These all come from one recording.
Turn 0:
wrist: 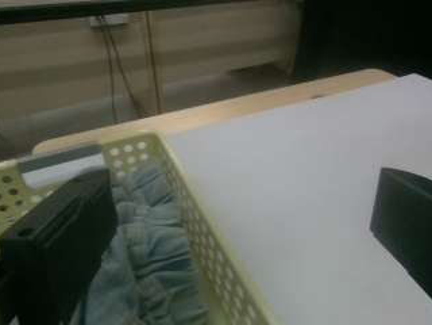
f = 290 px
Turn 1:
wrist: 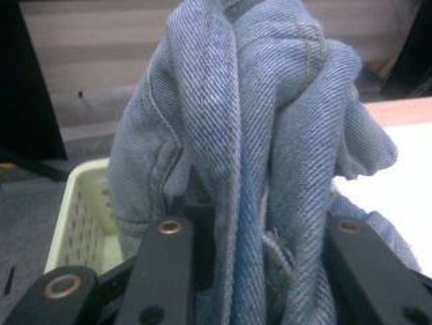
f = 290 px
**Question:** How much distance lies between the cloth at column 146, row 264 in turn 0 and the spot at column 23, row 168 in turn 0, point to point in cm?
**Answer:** Best guess: 17.5 cm.

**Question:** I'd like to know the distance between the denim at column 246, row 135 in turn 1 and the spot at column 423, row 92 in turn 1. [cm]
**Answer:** The distance is about 175.5 cm.

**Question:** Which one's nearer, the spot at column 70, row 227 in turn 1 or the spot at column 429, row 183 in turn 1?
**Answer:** The spot at column 70, row 227 in turn 1 is closer to the camera.

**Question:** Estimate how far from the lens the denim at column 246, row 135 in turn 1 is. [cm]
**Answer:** It's roughly 8.0 cm from the lens.

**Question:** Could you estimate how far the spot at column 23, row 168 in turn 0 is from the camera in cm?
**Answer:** It's roughly 28.9 cm from the lens.

